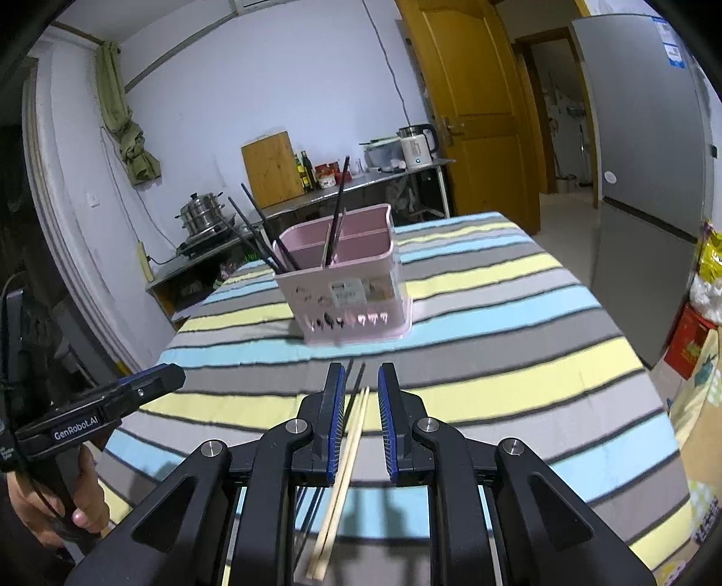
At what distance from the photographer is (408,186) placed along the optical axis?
166.6 centimetres

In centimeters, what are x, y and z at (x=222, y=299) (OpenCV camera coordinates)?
(-31.4, -0.8, 58.4)

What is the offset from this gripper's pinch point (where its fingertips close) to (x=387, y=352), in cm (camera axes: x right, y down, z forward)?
(3.2, 2.1, 18.8)

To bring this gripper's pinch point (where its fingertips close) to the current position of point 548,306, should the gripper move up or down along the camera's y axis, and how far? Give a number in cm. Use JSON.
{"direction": "up", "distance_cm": 3.1}

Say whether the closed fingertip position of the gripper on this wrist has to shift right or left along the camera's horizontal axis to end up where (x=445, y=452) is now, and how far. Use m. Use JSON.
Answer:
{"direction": "right", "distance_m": 0.023}

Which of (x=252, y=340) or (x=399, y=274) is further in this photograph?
(x=252, y=340)

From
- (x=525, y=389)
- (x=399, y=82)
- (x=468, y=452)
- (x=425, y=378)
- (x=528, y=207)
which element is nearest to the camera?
(x=468, y=452)

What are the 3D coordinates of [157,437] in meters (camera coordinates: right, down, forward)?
(-0.285, 0.190, 0.280)

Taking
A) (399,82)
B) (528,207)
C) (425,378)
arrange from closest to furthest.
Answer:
(425,378) → (399,82) → (528,207)

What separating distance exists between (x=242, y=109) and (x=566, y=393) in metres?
1.945

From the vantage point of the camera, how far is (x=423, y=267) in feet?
1.469

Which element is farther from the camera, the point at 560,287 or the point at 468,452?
the point at 560,287

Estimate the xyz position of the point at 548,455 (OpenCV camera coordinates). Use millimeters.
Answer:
(151, 122, 157)

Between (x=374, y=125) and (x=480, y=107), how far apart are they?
713 millimetres

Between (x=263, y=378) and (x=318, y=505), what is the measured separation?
189mm

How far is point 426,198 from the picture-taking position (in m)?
1.717

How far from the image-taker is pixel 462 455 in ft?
0.209

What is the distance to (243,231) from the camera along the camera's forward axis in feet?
4.287

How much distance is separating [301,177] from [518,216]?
1.567 meters

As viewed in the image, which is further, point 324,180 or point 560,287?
point 324,180

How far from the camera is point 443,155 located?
143.4cm

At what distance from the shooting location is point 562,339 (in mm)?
237

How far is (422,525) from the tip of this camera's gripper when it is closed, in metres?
0.137

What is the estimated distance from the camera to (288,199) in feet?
5.201

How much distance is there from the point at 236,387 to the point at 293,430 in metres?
0.304

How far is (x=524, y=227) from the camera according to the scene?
1.823 meters

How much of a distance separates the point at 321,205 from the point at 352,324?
1.442 m
